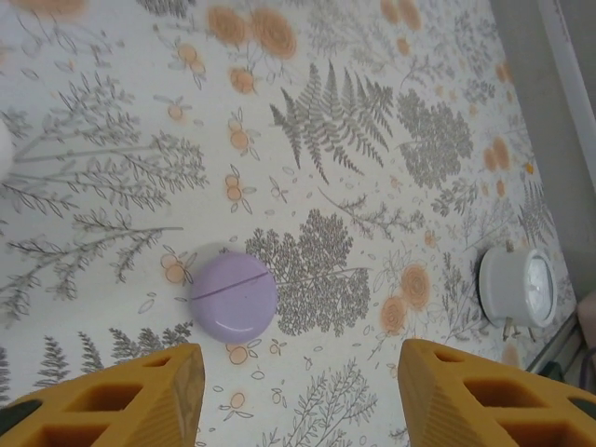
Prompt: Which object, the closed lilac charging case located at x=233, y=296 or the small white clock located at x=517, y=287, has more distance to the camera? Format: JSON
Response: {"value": "small white clock"}

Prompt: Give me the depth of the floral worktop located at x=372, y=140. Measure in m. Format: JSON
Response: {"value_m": 0.324}

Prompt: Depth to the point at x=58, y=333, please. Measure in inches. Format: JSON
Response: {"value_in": 6.4}

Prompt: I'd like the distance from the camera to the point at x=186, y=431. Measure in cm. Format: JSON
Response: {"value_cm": 8.2}

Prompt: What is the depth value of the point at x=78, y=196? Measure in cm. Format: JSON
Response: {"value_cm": 17.6}

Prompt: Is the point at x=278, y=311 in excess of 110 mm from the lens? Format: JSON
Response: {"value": true}

